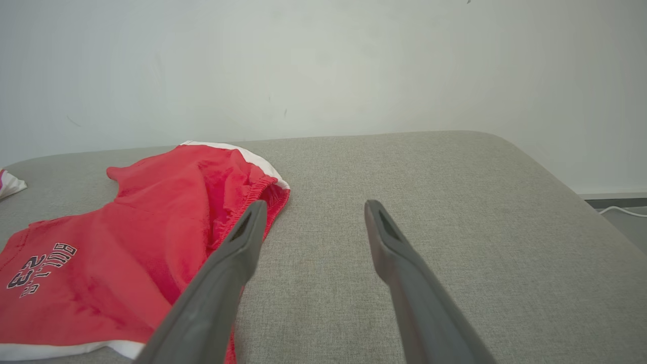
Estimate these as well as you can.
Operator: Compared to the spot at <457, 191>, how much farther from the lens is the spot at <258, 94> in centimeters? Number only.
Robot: 26.7
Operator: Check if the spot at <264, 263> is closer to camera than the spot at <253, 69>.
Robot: yes
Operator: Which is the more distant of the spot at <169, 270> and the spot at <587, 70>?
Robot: spot at <587, 70>
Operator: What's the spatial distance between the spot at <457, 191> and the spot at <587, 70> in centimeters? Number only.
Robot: 50.9
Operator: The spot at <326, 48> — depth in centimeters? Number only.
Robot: 50.4
